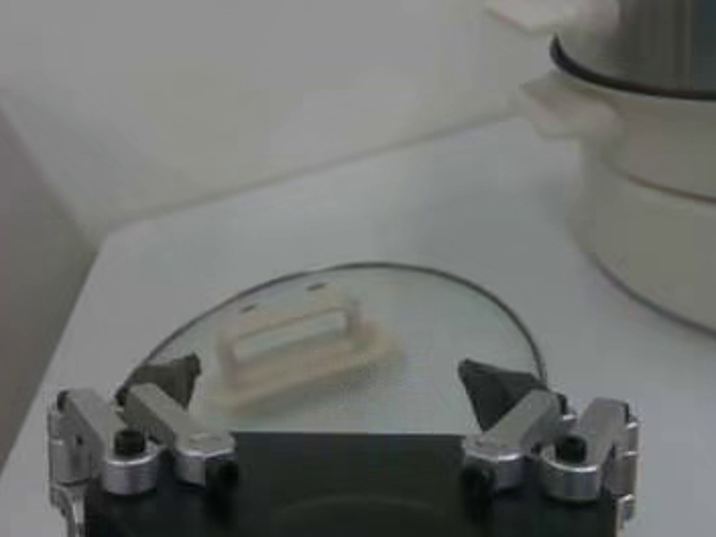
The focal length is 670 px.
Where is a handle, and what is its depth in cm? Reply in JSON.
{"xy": [568, 112], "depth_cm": 37.3}
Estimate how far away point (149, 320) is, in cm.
54.2
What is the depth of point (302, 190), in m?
0.689
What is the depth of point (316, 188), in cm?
68.5
